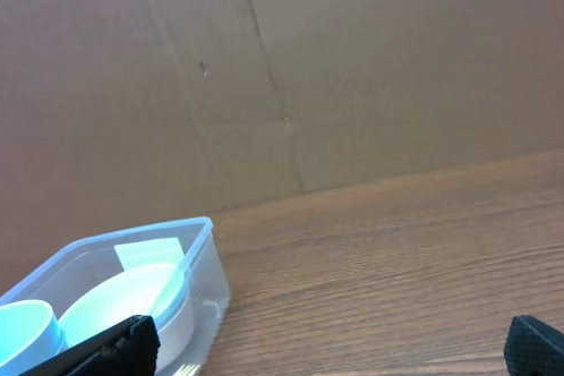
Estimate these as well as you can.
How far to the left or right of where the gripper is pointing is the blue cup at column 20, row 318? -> Close to 0.226 m left.
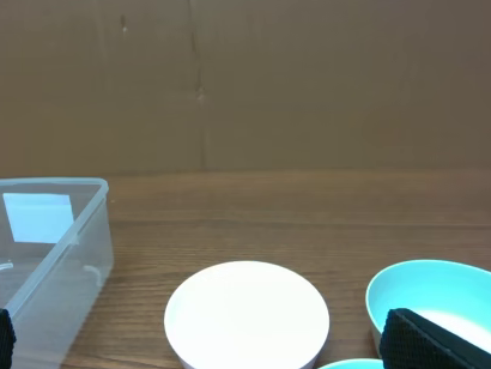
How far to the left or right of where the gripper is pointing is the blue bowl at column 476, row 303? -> Close to 0.224 m right.
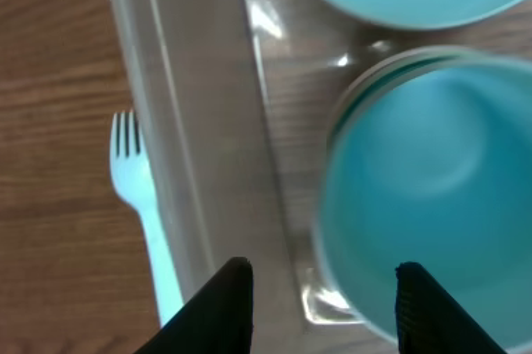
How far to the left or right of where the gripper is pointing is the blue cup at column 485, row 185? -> Close to 0.059 m right.
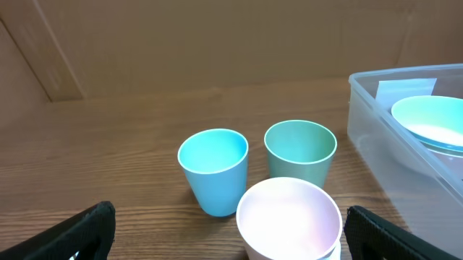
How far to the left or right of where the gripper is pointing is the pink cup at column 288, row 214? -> Close to 0.053 m right.
